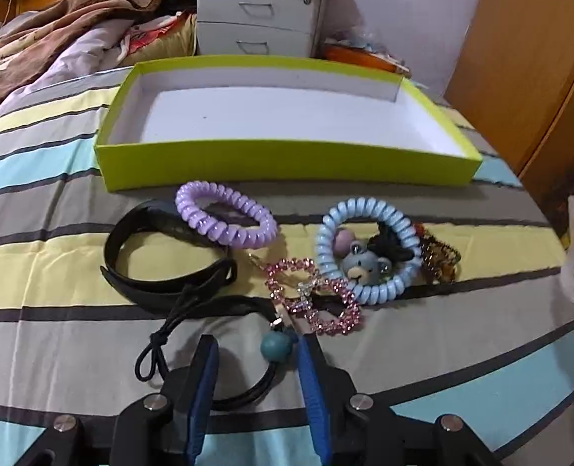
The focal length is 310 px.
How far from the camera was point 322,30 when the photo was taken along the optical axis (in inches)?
43.80

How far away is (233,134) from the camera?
217 mm

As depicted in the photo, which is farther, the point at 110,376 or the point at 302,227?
the point at 302,227

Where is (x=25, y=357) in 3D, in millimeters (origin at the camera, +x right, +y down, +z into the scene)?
(-123, 56, 96)

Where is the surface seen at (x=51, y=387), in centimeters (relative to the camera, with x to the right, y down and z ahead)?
(-10.2, 6.6, 9.2)

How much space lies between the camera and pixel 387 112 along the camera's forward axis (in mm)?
296

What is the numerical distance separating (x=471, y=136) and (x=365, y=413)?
368 millimetres

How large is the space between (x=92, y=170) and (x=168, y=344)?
0.449 feet

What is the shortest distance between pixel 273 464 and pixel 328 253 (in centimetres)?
10.1

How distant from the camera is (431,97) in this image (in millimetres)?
372

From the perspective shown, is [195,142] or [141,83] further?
[141,83]

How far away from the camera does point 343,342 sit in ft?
0.439

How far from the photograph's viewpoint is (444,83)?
1221mm

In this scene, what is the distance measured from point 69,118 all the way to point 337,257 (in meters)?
0.265

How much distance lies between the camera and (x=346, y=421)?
0.235 ft

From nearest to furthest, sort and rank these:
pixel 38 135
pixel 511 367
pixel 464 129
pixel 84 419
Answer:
pixel 84 419
pixel 511 367
pixel 38 135
pixel 464 129

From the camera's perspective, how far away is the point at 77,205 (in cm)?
15.7

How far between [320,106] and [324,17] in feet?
3.797

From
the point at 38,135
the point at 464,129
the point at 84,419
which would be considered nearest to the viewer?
the point at 84,419

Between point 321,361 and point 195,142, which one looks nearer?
point 321,361

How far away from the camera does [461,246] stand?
18.9cm

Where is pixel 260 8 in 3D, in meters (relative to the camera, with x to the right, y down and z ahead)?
(-0.061, -0.710, 0.772)

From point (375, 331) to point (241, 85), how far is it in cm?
25.3
